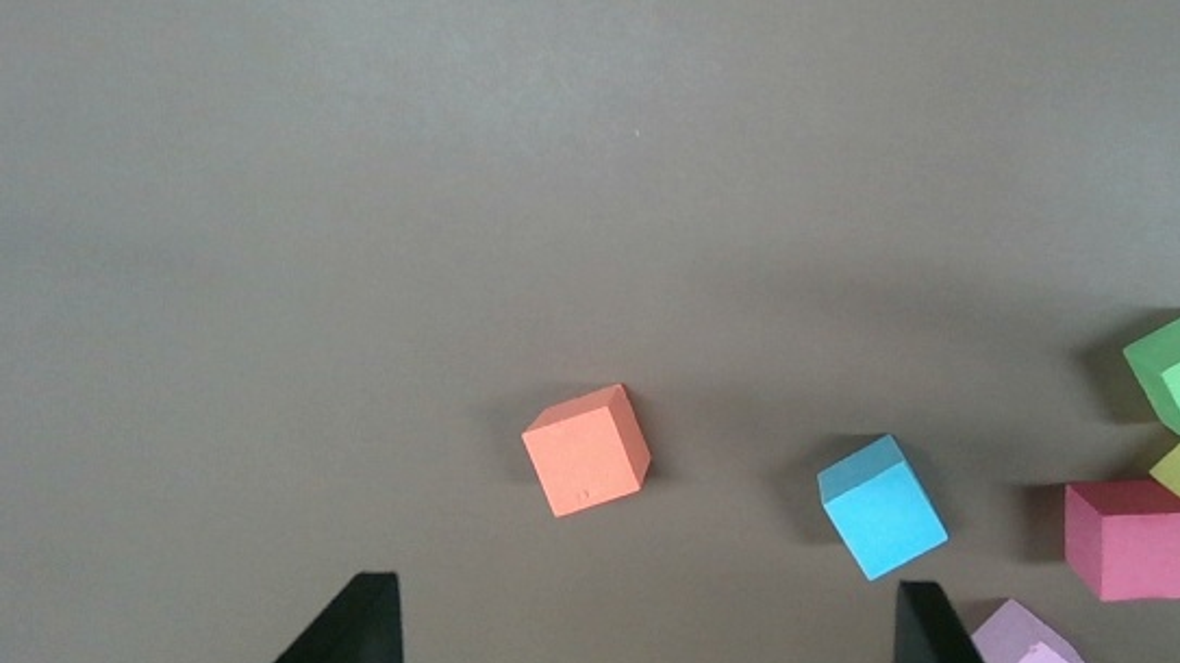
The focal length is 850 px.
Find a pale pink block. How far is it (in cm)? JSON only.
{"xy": [1022, 648], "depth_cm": 56.1}
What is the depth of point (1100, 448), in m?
0.588
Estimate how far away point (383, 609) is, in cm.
14.4
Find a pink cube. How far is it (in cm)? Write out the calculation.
Position in the image: (1133, 533)
Endpoints: (1129, 482), (1133, 599)
Apparent size = √((1133 - 1129)² + (599 - 482)²) = 117 px
Actual size ≈ 7.7 cm
Depth = focal length · actual size / apparent size = 850 · 7.7 / 117 = 55.9 cm
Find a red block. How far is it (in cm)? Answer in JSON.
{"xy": [587, 446], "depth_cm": 53.7}
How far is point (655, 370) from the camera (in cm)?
59.0
